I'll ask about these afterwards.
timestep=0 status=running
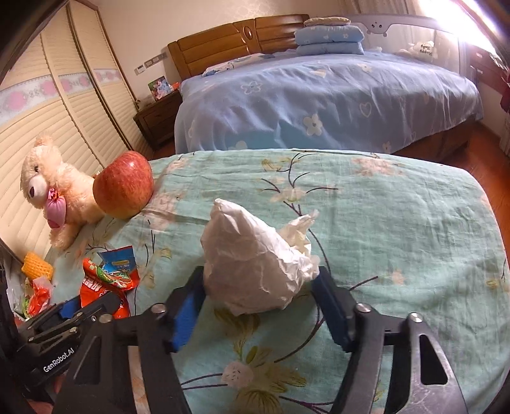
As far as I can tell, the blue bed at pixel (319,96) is 305 mm from the camera.
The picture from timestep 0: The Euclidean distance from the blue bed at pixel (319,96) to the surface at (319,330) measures 370 mm.
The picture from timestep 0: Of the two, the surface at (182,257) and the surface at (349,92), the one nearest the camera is the surface at (182,257).
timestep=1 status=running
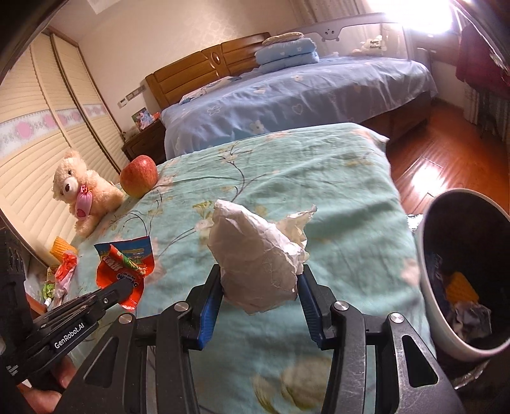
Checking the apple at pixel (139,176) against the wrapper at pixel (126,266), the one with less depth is the wrapper.
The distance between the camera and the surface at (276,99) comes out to 494 mm.
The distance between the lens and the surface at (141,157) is 348 mm.
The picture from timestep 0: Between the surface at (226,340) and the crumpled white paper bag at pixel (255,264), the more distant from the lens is the surface at (226,340).
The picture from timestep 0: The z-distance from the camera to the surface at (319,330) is 97 mm.
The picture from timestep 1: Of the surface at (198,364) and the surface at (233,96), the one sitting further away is the surface at (233,96).
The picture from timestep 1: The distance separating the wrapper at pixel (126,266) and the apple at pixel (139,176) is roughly 251 mm.
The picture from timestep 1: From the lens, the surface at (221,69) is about 1897 mm away.
